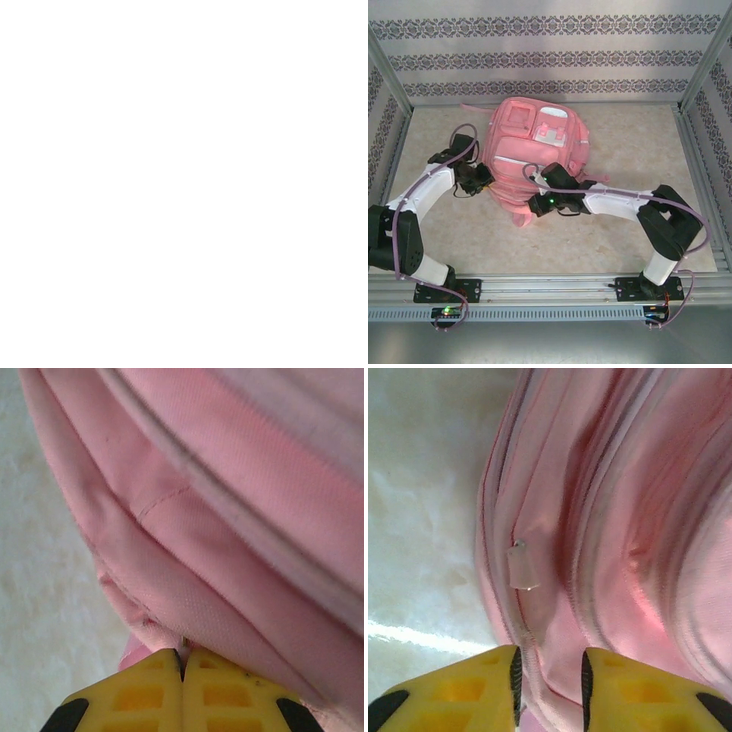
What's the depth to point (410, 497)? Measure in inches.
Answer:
5.8 inches
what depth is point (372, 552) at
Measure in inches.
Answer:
5.8 inches
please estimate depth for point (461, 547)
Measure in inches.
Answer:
6.5 inches
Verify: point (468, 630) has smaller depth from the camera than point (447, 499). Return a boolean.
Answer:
False
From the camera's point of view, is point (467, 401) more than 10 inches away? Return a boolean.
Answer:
False
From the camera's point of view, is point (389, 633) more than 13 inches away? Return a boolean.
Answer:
False
